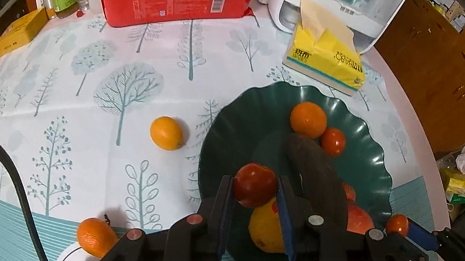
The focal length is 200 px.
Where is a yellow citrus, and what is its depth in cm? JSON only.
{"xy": [166, 132], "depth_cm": 18.1}
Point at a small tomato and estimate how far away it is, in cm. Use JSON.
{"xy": [332, 141], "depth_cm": 22.2}
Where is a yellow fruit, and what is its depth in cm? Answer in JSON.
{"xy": [264, 232], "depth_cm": 14.1}
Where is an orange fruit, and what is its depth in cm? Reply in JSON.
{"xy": [95, 236], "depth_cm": 10.7}
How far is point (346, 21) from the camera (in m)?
0.309
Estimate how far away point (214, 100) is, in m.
0.244
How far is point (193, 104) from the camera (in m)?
0.233
